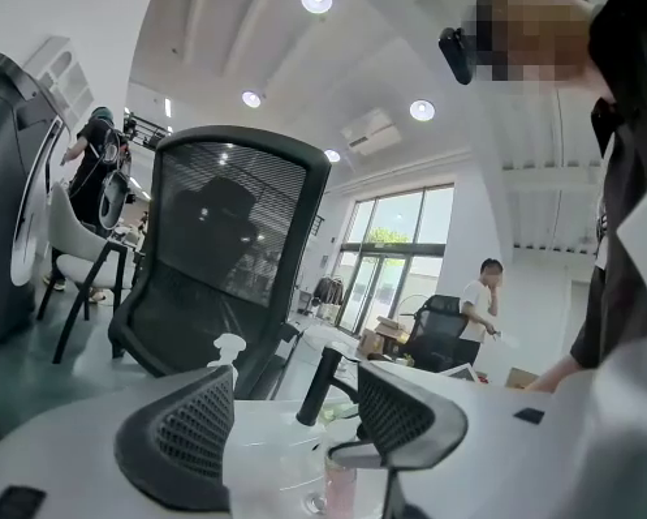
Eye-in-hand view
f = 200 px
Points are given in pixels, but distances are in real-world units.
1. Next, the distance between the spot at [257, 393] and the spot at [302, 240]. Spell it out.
Three hundred fifty-three millimetres.
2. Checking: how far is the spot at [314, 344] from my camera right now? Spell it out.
Three thousand thirty millimetres.
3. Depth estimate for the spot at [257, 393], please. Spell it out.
Three hundred seventy millimetres.
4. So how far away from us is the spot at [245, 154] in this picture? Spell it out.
Three hundred twenty-three millimetres.
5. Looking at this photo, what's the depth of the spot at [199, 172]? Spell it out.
Three hundred fifty-two millimetres.
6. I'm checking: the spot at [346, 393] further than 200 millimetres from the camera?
Yes.
